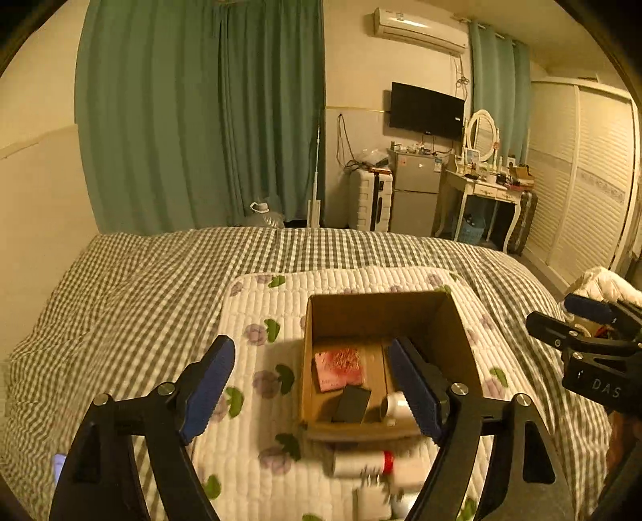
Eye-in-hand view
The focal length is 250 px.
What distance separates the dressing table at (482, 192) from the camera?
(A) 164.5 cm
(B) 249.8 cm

(A) 164.5 cm

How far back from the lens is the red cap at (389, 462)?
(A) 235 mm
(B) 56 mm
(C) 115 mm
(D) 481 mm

(A) 235 mm

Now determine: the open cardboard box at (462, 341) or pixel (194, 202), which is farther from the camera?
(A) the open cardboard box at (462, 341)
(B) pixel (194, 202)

(B) pixel (194, 202)

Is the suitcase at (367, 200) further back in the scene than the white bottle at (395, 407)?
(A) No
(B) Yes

(B) Yes

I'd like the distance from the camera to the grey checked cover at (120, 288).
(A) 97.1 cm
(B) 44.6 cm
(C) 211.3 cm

(B) 44.6 cm

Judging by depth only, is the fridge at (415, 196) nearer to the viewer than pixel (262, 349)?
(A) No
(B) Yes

(A) No

